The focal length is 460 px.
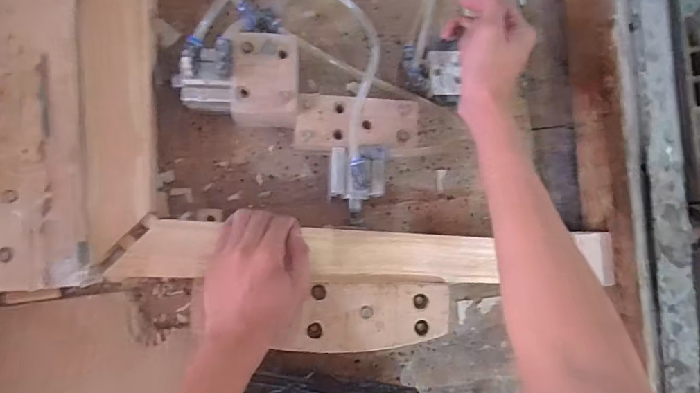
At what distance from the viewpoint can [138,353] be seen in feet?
1.524

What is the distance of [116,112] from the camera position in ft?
1.427

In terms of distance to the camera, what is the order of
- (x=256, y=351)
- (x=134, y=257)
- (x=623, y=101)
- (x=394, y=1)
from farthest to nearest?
(x=394, y=1)
(x=623, y=101)
(x=134, y=257)
(x=256, y=351)

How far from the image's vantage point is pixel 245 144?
0.508 meters

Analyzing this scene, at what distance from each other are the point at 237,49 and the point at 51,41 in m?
0.167

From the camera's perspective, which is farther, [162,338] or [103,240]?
[162,338]

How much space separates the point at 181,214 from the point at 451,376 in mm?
349

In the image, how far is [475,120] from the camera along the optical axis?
420 millimetres

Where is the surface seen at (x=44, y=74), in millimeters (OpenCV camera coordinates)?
(-278, -111, 420)

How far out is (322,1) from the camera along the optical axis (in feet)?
1.749

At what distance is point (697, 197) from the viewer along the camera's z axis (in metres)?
0.544

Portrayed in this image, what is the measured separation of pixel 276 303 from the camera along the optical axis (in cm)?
40.2

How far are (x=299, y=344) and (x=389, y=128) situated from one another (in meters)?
0.230

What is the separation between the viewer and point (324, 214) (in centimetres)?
51.0

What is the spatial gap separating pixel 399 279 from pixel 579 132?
284 millimetres

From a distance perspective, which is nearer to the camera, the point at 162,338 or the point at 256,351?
the point at 256,351

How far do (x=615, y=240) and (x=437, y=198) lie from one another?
197 mm

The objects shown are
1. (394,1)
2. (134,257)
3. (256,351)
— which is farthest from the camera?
(394,1)

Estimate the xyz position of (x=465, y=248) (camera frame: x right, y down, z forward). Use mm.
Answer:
(120, 54, 481)

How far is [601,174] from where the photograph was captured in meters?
0.516

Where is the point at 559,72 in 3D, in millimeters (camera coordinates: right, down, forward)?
(262, -156, 578)

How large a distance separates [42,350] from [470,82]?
48.8 cm

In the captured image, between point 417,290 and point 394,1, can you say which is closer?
point 417,290
